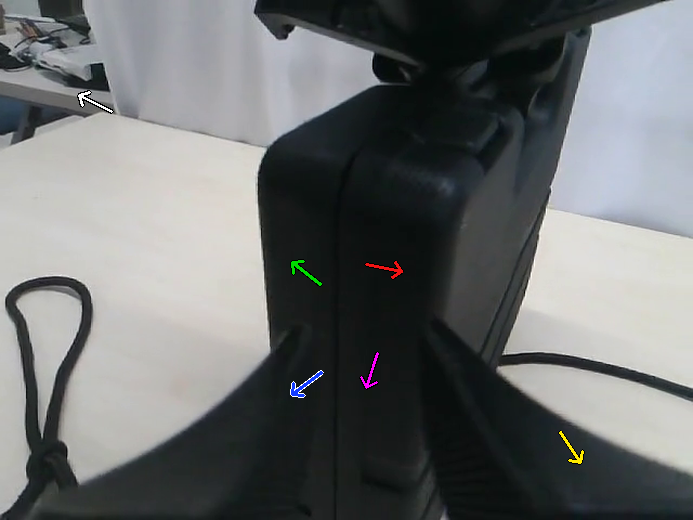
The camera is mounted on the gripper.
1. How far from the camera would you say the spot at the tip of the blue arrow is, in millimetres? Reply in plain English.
Approximately 89 mm.
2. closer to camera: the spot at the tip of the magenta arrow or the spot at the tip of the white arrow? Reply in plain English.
The spot at the tip of the magenta arrow is closest.
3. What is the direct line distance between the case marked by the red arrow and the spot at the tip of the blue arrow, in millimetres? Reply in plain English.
Straight line: 54 mm.
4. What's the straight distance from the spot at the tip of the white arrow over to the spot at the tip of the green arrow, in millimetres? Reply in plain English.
That's roughly 783 mm.
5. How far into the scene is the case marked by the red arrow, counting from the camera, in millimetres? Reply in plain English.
135 mm, roughly.
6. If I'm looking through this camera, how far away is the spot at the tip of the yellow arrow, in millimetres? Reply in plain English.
It's about 62 mm away.
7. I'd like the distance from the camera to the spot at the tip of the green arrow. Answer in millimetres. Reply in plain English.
151 mm.
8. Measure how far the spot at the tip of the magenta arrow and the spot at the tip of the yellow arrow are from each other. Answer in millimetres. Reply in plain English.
That's roughly 105 mm.
